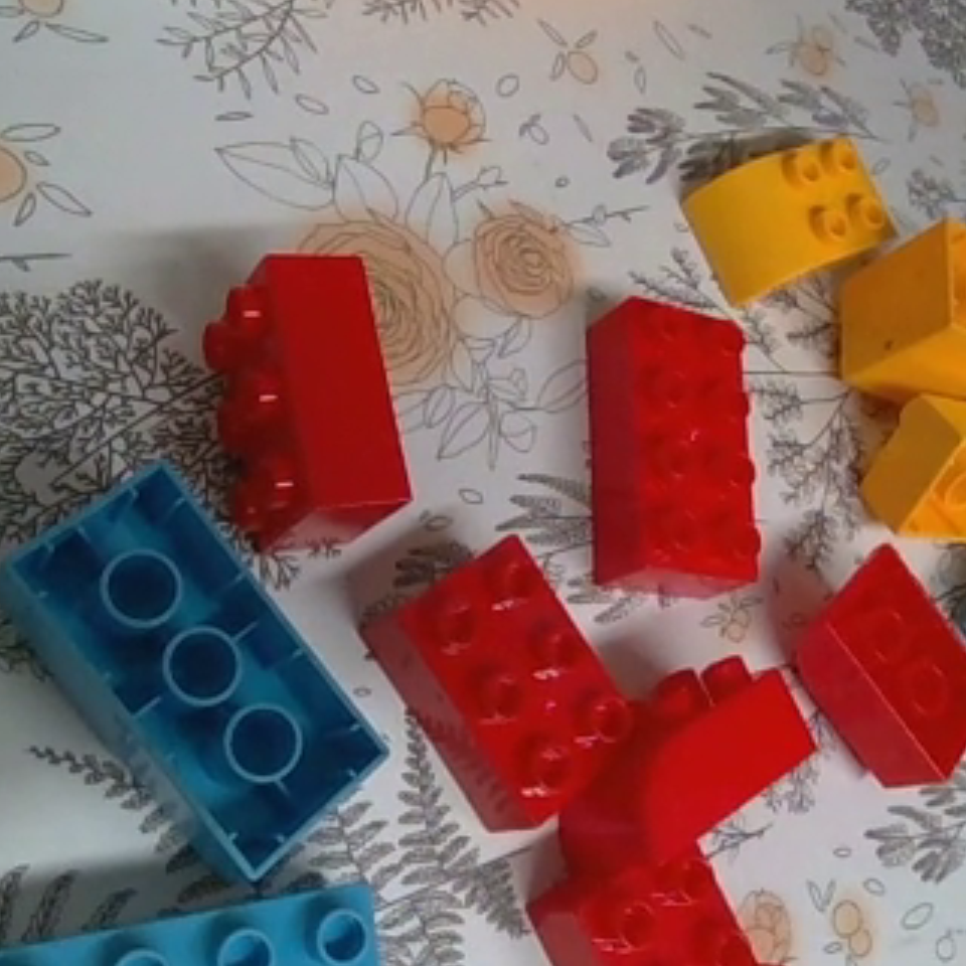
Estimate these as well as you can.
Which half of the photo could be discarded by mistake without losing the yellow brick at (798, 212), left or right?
left

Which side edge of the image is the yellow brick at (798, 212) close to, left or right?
right

